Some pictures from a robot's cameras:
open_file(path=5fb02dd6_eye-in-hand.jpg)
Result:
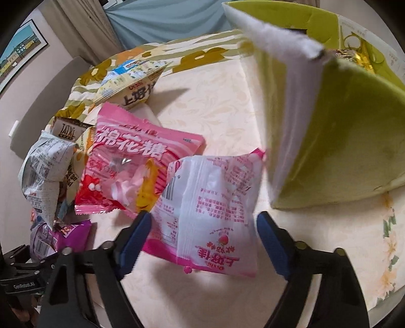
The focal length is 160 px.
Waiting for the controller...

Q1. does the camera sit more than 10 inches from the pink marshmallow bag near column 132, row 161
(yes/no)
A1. No

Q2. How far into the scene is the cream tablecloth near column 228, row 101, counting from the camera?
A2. 7.2 inches

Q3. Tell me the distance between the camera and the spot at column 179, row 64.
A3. 23.4 inches

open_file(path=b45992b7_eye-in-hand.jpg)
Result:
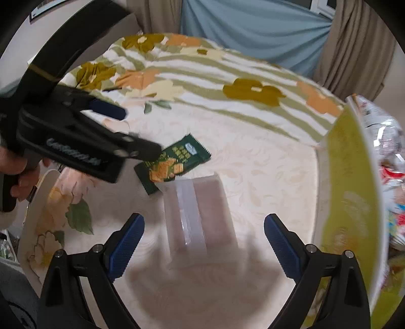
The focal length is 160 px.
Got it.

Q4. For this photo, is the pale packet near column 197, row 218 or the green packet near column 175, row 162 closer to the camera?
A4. The pale packet

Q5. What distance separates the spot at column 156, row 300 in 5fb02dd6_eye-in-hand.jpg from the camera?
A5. 4.3 inches

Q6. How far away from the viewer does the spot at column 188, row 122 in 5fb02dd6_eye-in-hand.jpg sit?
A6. 7.2 inches

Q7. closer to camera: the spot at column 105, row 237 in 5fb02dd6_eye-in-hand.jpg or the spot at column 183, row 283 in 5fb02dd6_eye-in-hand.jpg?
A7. The spot at column 183, row 283 in 5fb02dd6_eye-in-hand.jpg

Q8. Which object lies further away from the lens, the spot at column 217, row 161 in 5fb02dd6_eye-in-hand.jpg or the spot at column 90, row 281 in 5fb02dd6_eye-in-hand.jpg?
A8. The spot at column 90, row 281 in 5fb02dd6_eye-in-hand.jpg

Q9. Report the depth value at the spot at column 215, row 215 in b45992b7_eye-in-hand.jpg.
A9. 5.5 inches

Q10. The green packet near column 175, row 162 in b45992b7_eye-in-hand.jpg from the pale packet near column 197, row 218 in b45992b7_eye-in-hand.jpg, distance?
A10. 3.1 inches

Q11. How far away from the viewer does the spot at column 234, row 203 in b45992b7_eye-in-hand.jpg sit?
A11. 6.8 inches

